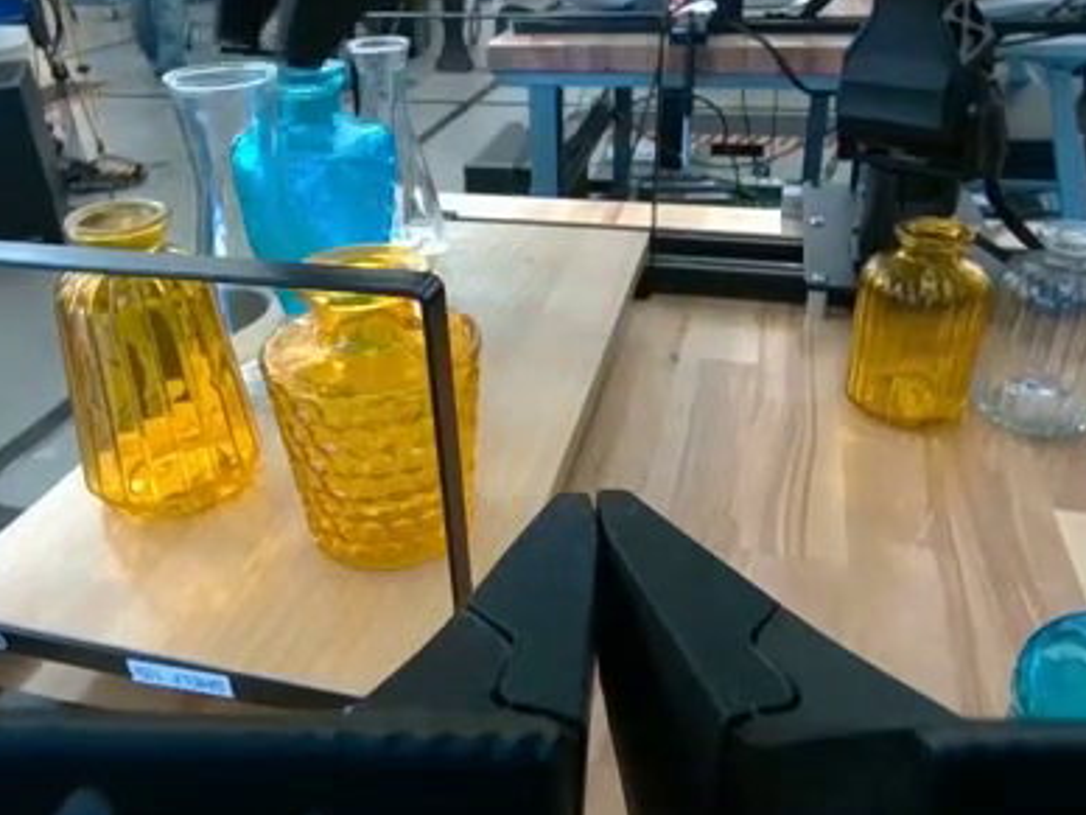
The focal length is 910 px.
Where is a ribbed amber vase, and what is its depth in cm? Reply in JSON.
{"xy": [919, 309], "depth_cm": 44.1}
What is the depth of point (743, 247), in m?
0.642
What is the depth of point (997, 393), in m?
0.459
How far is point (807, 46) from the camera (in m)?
1.477
